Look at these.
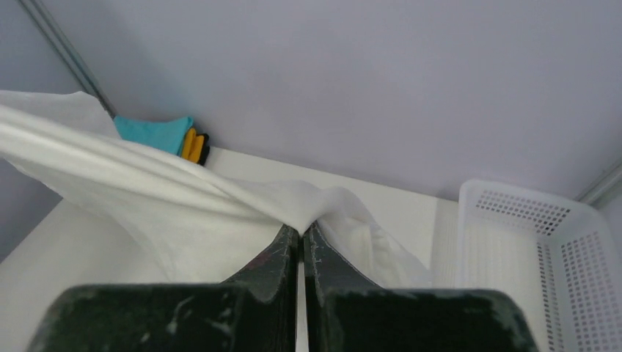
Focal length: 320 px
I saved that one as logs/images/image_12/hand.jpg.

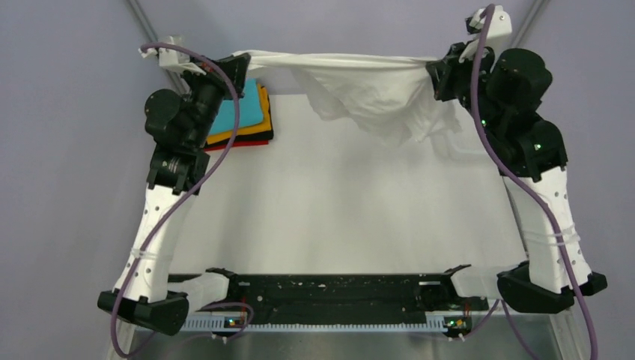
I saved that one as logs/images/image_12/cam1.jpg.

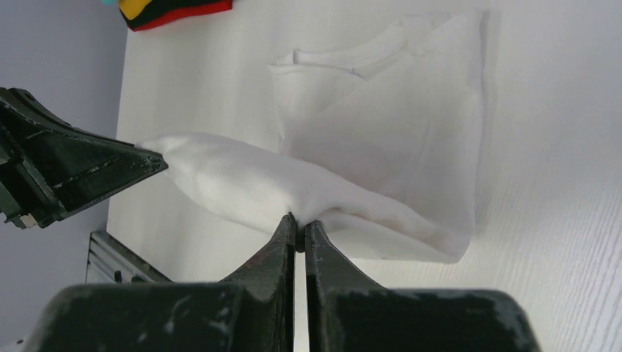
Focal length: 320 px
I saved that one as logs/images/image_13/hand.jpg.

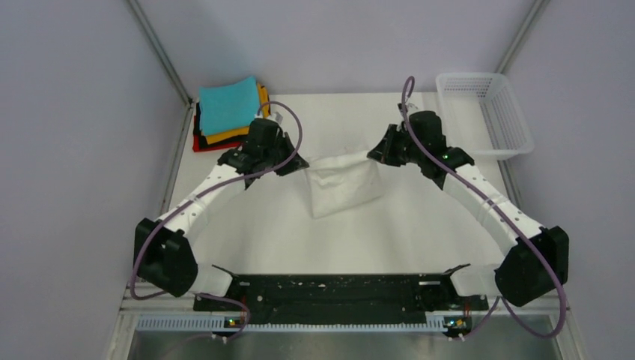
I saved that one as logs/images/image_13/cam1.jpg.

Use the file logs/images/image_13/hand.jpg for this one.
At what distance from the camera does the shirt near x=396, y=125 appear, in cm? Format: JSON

{"estimate_cm": 32.8}

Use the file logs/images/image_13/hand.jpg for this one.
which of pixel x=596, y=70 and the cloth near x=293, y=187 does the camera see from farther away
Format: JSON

{"estimate": "pixel x=596, y=70"}

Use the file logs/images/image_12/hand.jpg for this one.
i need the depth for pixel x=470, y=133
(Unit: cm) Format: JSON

{"estimate_cm": 61.3}

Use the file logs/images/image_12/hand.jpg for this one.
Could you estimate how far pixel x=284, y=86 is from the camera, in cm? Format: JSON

{"estimate_cm": 66.7}

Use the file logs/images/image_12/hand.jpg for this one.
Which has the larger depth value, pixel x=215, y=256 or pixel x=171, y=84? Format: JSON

{"estimate": "pixel x=171, y=84"}

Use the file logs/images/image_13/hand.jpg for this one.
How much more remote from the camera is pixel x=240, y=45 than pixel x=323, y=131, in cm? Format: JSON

{"estimate_cm": 7.6}

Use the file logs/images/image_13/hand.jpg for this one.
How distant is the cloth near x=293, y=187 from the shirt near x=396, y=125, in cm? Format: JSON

{"estimate_cm": 21.4}

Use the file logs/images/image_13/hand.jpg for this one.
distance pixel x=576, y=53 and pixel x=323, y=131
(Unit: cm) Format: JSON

{"estimate_cm": 23.8}

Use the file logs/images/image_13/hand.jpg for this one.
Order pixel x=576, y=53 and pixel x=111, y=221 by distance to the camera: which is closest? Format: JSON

{"estimate": "pixel x=576, y=53"}

